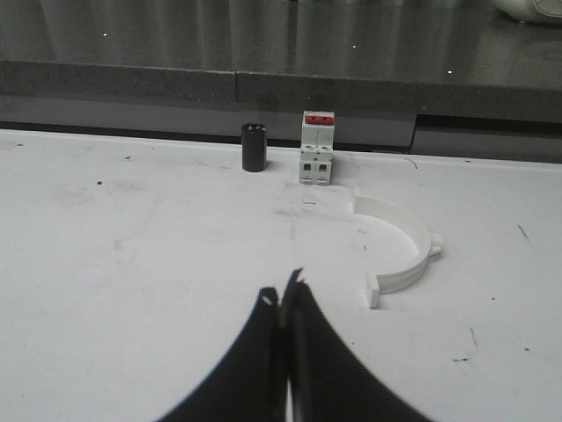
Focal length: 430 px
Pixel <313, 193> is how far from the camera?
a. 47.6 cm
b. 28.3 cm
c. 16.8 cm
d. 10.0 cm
a
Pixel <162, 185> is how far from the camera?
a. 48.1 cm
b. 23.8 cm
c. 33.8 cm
a
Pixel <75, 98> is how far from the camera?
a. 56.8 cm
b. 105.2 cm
a
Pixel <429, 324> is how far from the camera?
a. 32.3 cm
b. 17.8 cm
a
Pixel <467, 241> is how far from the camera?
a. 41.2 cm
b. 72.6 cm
a
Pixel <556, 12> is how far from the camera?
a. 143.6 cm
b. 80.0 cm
b
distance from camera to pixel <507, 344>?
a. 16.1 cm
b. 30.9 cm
b
